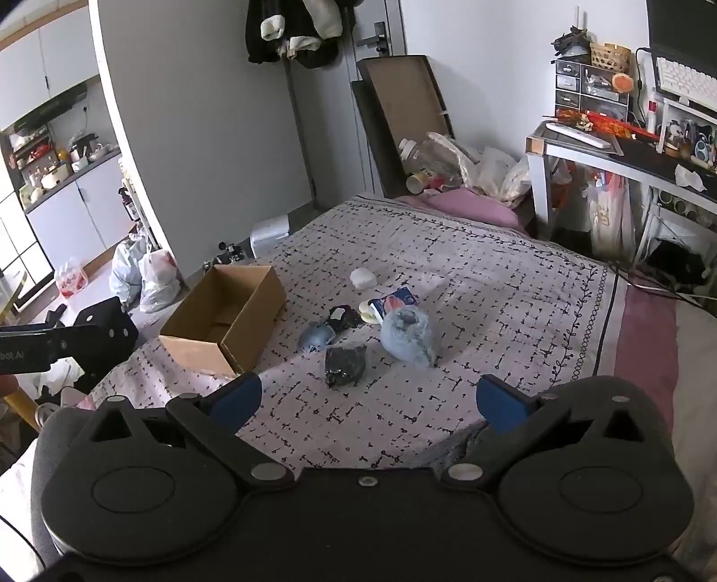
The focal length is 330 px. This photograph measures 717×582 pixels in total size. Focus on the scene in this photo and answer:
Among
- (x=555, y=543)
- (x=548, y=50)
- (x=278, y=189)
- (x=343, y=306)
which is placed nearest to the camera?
(x=555, y=543)

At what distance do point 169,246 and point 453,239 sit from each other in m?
1.340

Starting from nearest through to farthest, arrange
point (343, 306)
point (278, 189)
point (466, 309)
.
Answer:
1. point (466, 309)
2. point (343, 306)
3. point (278, 189)

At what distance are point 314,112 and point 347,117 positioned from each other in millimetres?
241

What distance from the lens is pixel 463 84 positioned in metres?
1.003

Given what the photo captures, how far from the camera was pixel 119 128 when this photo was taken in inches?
40.75

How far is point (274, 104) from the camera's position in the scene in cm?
152.5

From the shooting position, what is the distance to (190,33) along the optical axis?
0.997 m

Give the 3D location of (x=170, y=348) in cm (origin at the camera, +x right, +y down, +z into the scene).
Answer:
(-33.9, 9.2, 50.0)

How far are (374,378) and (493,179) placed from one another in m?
0.695

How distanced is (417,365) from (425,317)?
0.072 m

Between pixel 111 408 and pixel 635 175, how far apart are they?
75.8 cm

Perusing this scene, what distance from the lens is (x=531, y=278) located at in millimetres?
584

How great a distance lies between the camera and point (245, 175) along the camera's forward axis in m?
1.581

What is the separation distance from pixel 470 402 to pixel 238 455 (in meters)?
0.409

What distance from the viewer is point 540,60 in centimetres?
75.5

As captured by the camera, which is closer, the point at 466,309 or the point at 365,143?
the point at 466,309

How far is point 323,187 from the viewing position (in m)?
1.875

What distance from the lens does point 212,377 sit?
0.530 m

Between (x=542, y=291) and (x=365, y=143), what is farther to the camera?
(x=365, y=143)

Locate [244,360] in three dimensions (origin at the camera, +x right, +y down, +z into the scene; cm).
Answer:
(-19.7, 10.3, 50.2)

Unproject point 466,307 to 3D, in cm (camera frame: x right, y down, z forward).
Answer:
(16.7, 2.0, 55.0)

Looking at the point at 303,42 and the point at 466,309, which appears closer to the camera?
the point at 466,309
